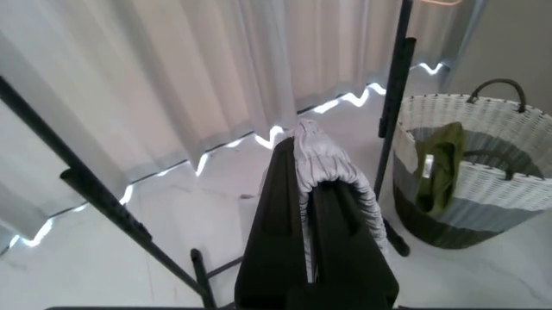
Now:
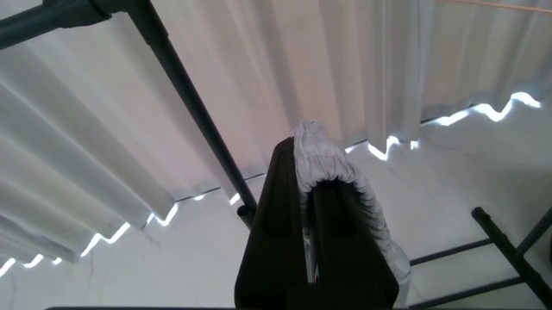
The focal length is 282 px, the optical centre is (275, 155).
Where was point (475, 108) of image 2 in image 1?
[343, 98]
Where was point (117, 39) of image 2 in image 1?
out of view
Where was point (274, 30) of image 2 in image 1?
[134, 20]
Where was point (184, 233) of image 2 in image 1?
[61, 253]
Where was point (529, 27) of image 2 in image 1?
[362, 25]
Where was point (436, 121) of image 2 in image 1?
[313, 110]
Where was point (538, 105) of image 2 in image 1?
[384, 92]
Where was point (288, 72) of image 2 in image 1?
[158, 64]
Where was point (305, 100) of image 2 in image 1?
[183, 93]
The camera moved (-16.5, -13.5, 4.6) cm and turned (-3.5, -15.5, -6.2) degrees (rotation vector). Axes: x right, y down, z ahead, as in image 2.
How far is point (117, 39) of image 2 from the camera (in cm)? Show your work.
In image 1: out of view, so can't triangulate
Depth ≈ 90.5 cm
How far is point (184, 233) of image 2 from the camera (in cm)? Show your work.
In image 1: (61, 253)
Lens distortion: small
Corrected for the turn = (61, 253) rotated by (3.5, 15.5, 6.2) degrees = (158, 205)
Shift in y = 205 - 233 = -28 px
Pixels from centre = 205 - 155 = 50 px
Depth = (focal length × move down - pixels from centre × move ahead) / shift = (282 × (-13.5) - 50 × 4.6) / (-28) = (-3807 - 230) / (-28) = -4037 / (-28) = 144.2 cm
